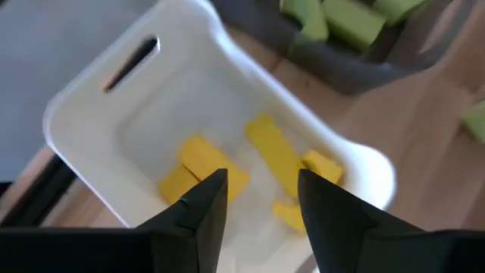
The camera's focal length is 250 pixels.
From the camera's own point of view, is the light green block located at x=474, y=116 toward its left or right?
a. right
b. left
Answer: a.
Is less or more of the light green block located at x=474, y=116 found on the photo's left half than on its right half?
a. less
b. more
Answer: a.
